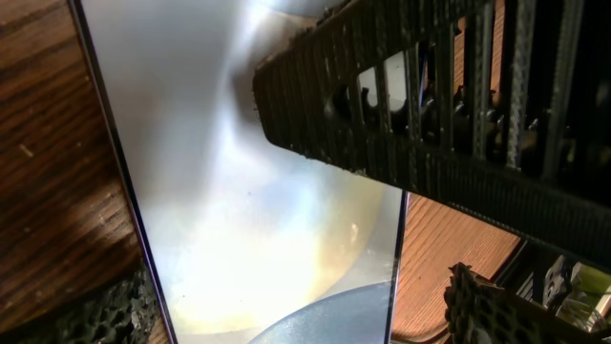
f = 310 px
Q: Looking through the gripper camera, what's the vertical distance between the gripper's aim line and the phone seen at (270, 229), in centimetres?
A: up by 0.2 centimeters
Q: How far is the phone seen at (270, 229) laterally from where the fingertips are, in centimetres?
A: left by 1.2 centimeters
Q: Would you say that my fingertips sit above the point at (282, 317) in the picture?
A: yes
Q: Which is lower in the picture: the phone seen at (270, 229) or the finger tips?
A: the finger tips
